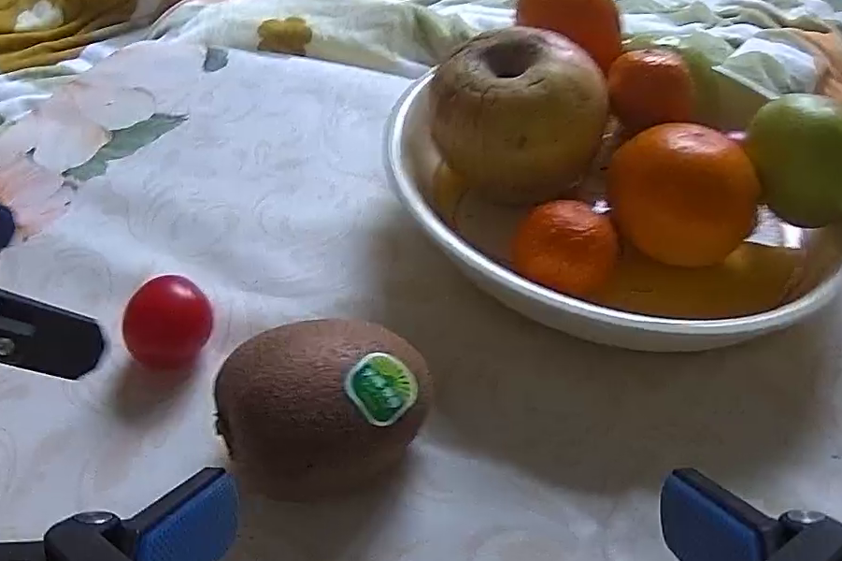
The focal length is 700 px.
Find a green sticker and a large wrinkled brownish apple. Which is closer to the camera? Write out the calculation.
Green sticker: pixel (379, 383), depth ≈ 18.3 cm
Large wrinkled brownish apple: pixel (520, 109), depth ≈ 23.3 cm
Comparison: 18.3 < 23.3
Closer: green sticker
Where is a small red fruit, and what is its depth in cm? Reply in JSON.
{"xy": [166, 316], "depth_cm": 21.5}
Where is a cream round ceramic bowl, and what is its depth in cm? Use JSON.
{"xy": [832, 252], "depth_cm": 23.6}
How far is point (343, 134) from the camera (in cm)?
32.2
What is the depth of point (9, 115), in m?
0.688
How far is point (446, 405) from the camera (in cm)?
21.9
